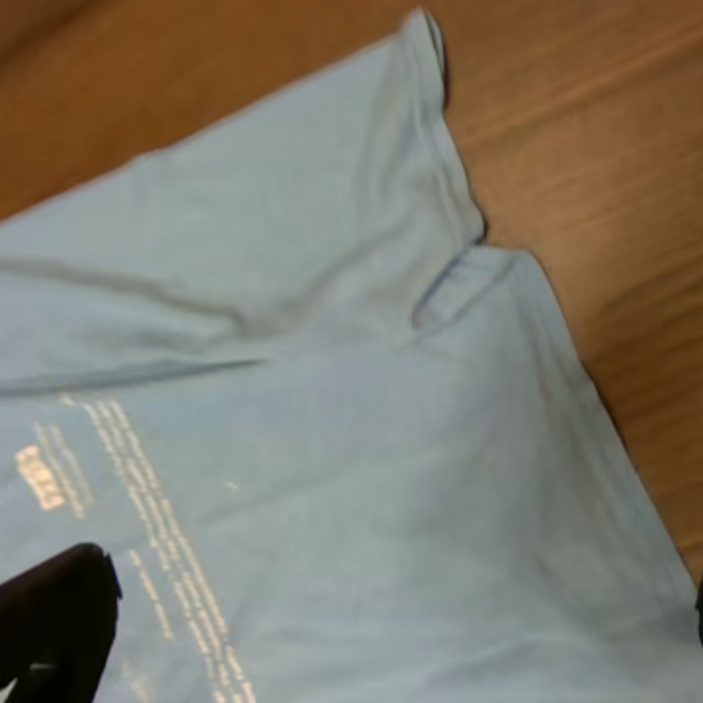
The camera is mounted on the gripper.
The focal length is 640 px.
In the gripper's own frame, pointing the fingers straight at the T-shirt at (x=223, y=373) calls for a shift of 101 mm left and 85 mm down.
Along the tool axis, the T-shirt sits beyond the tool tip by 236 mm.
